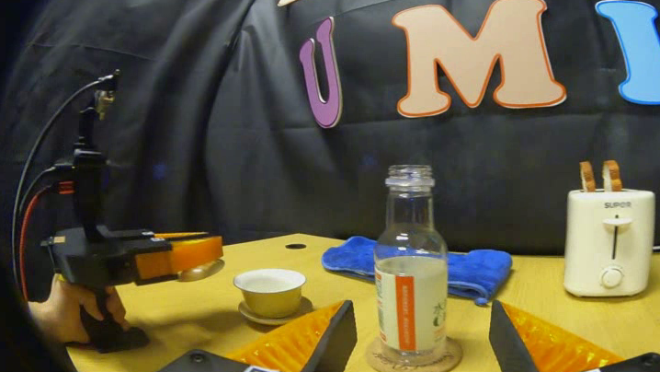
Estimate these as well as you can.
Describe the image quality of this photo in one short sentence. The photo is slightly soft and grainy, with dark corners on the left side.
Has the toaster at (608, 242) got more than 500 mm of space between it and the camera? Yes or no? no
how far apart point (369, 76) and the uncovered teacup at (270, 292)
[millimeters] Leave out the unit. 599
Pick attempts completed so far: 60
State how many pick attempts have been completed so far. 60 pick attempts
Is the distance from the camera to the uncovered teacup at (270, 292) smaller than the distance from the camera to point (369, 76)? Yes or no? yes
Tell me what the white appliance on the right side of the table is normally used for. It is normally used for toasting slices of bread.
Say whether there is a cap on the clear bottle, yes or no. No, the clear bottle has no cap on it.
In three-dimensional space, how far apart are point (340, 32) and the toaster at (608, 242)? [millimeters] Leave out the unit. 840
